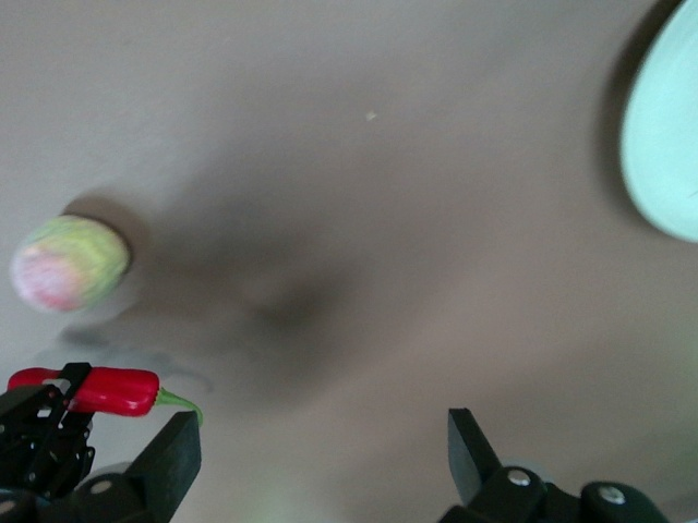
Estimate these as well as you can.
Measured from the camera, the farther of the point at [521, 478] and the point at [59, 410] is the point at [59, 410].
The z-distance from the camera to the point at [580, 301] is 39.9 centimetres.
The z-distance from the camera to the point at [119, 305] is 39.3 centimetres.
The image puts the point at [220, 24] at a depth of 27.8 centimetres.
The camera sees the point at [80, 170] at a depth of 32.8 centimetres.
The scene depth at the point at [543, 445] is 51.1 centimetres.
